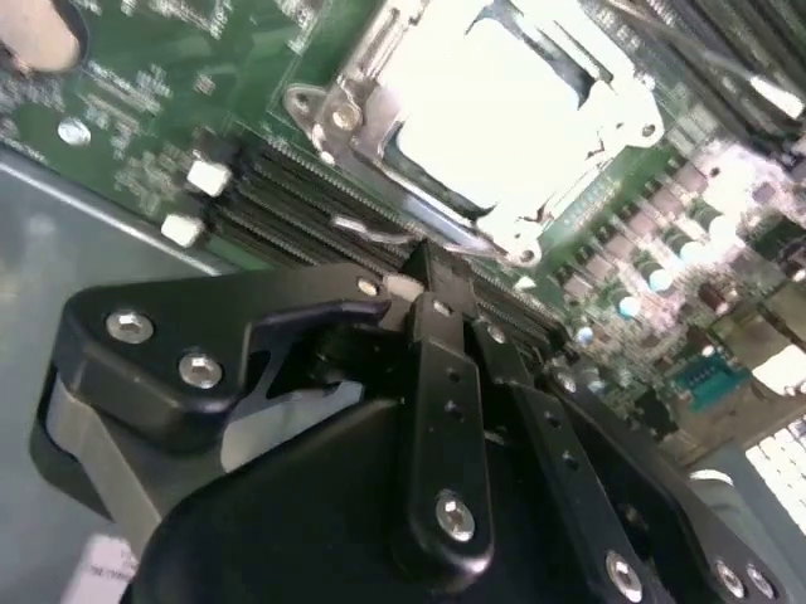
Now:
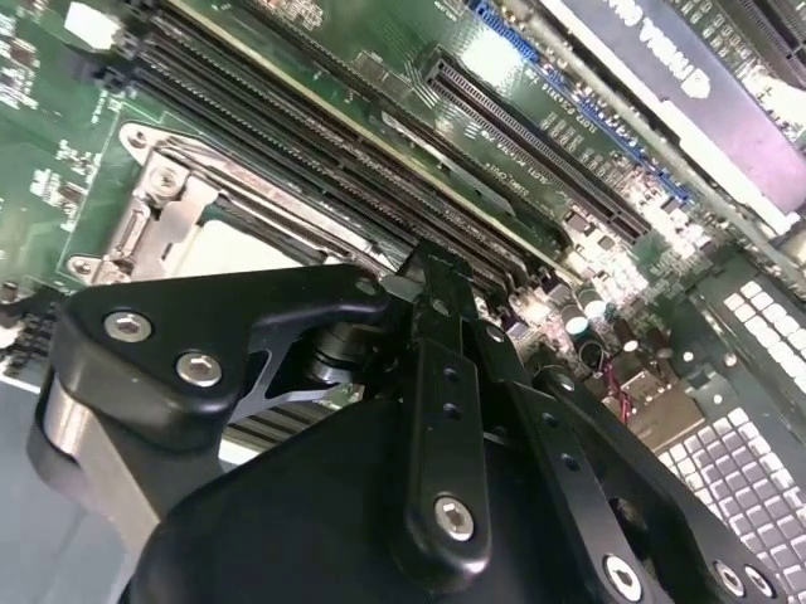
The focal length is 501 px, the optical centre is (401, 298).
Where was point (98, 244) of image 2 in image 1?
[325, 72]
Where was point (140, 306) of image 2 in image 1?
on the gripper
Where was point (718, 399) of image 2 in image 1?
out of view
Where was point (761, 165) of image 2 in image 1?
out of view
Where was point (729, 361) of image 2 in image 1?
out of view
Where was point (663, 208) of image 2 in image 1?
out of view
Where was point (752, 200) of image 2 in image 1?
out of view
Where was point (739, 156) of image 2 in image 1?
out of view
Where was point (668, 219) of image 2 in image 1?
out of view
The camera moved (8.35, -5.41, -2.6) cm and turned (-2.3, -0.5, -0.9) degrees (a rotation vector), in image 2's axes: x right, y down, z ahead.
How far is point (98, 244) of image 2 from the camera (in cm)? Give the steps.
In image 1: (325, 72)
Lens distortion: small
With the camera's turn undone = (325, 72) rotated by (2.3, 0.5, 0.9) degrees = (332, 46)
Shift in x = 332 - 98 = 234 px
Pixels from centre = 332 - 401 = -69 px
Depth = (focal length × move right - pixels from centre × move ahead) / shift = (501 × 8.35 - (-69) × (-2.6)) / 234 = (4183.35 - 179.4) / 234 = 4003.95 / 234 = 17.1 cm
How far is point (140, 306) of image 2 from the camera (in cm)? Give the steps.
In image 1: it moves with the camera, so can't triangulate
Estimated depth ≈ 7.8 cm
